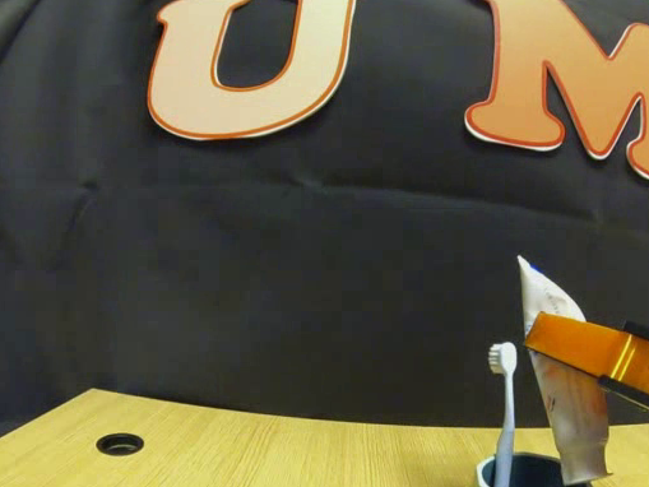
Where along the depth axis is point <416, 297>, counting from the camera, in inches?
18.8 inches
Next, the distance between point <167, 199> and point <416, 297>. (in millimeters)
348 millimeters
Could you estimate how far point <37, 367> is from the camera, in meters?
0.510 meters
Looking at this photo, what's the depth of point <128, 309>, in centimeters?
51.6 centimeters
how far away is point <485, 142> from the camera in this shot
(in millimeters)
459 millimeters
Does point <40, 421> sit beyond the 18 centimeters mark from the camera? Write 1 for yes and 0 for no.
1
